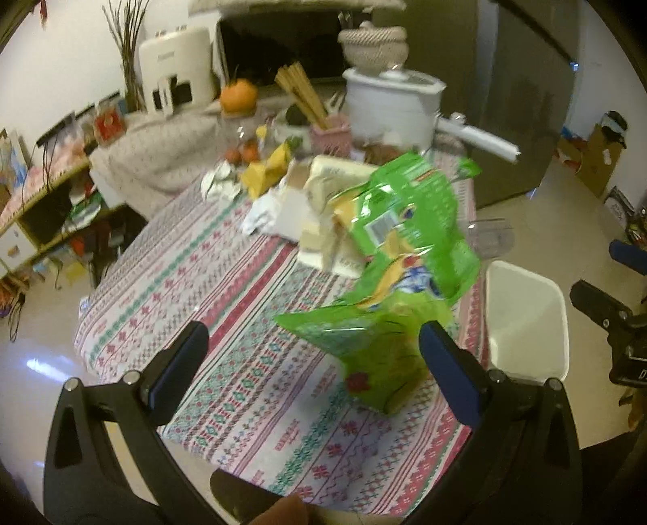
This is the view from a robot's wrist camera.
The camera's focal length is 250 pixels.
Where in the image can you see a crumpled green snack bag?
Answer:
column 401, row 255
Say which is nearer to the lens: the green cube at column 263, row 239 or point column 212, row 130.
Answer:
No green cube in view, so I can't say.
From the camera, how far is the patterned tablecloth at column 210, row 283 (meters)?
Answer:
About 0.325 meters
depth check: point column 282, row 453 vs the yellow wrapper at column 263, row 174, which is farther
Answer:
The yellow wrapper at column 263, row 174
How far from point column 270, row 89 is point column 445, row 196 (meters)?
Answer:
About 0.614 meters
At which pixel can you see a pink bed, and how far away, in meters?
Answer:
No pink bed in view, so I can't say.
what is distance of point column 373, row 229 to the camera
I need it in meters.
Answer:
About 0.226 meters
